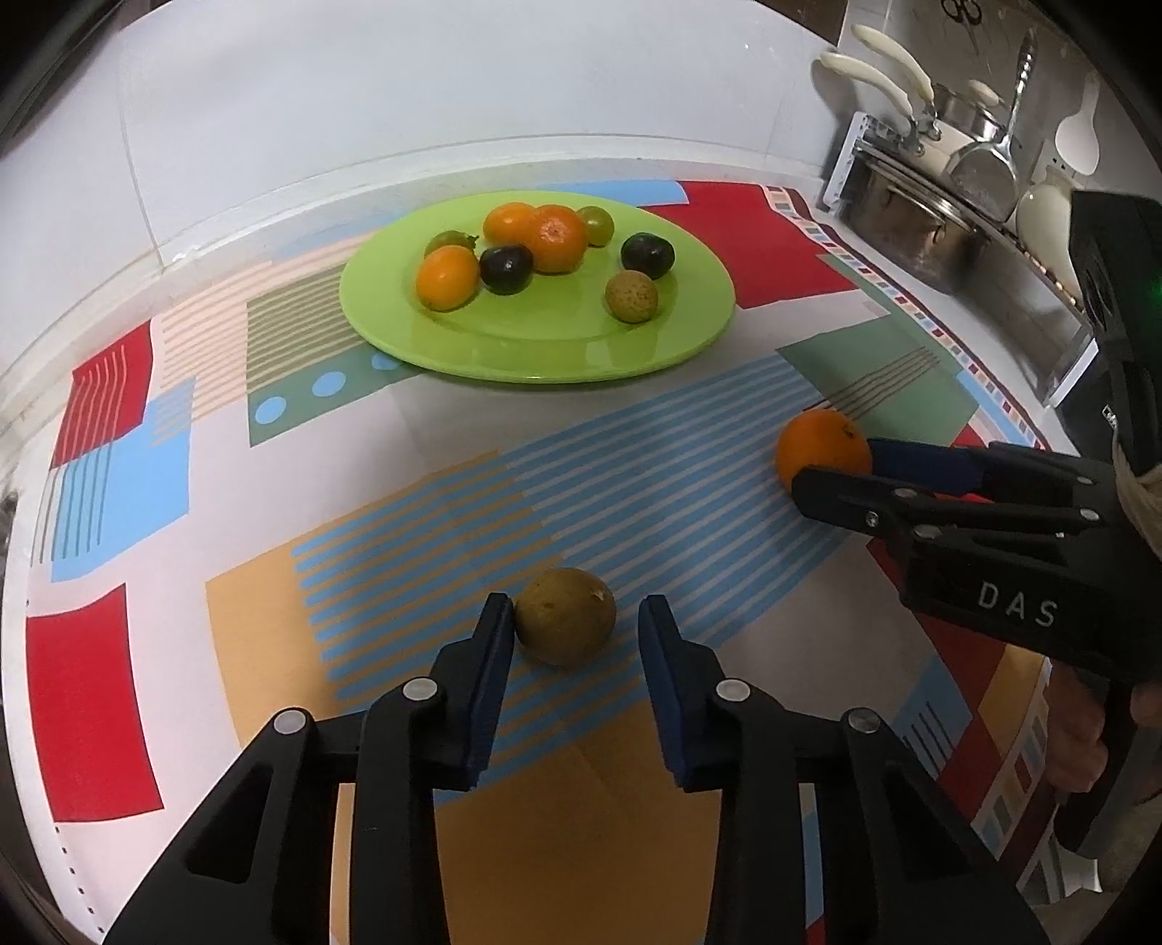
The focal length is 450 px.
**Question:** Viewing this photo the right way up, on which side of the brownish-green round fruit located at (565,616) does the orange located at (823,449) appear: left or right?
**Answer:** right

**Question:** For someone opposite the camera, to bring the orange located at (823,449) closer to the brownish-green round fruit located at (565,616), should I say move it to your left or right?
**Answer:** right

